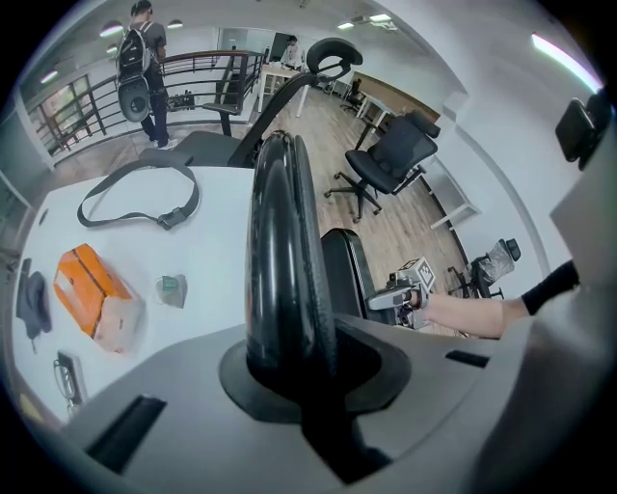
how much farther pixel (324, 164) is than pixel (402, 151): 0.5 m
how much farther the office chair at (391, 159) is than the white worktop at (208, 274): 1.0 m
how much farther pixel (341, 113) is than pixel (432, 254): 1.5 m
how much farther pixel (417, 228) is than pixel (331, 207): 0.4 m
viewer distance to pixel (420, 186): 2.5 m
